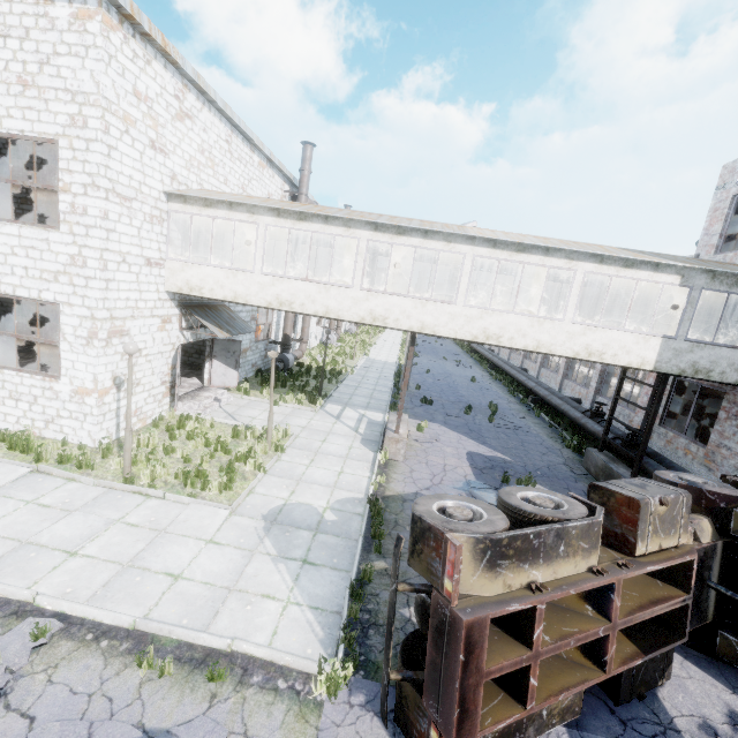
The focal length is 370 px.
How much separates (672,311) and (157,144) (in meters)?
20.1

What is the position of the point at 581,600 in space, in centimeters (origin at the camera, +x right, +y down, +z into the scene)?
(292, 317, 506)

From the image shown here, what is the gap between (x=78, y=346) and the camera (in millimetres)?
9961

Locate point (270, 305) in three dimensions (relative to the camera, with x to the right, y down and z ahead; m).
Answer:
(-3.17, -2.06, 11.85)

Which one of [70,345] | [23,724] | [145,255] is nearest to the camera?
[23,724]

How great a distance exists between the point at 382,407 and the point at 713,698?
45.9ft

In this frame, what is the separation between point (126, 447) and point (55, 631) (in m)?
4.37

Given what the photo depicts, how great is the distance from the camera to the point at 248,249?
17.7 metres

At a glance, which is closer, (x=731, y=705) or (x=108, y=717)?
(x=108, y=717)

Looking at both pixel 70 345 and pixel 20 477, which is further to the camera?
pixel 70 345

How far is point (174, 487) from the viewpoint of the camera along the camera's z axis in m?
9.20

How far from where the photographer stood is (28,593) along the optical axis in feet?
18.6

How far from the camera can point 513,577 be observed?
4387mm

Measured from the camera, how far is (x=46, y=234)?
374 inches

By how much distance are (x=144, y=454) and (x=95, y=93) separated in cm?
894

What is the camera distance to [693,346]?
10711 millimetres

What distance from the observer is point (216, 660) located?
5266mm

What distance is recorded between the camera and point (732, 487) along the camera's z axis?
7.20m

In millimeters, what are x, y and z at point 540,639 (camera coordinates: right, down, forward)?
(2009, 3172, 4328)

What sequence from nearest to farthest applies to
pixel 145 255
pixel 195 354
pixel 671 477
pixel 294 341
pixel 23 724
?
pixel 23 724 → pixel 671 477 → pixel 145 255 → pixel 195 354 → pixel 294 341

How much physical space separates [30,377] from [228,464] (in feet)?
20.0

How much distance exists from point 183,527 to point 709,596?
32.2 ft
